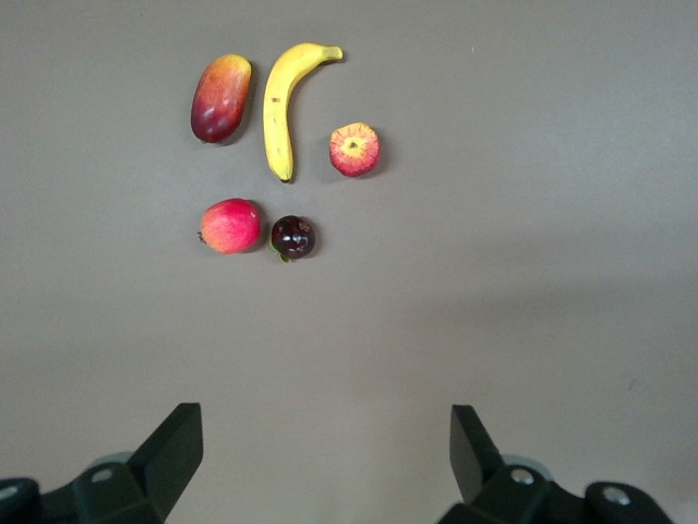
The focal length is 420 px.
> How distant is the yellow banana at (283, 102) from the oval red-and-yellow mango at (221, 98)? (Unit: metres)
The distance is about 0.079 metres.
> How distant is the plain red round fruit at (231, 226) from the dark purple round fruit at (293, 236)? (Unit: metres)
The distance is about 0.083 metres.
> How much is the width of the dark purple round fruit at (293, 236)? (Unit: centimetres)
Around 5.9 centimetres, I'd say.
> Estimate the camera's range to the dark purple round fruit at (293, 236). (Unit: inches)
I'd estimate 22.4 inches.
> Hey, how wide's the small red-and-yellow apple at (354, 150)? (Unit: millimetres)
65 millimetres
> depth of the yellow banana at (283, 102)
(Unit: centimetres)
That's 56.2 centimetres.
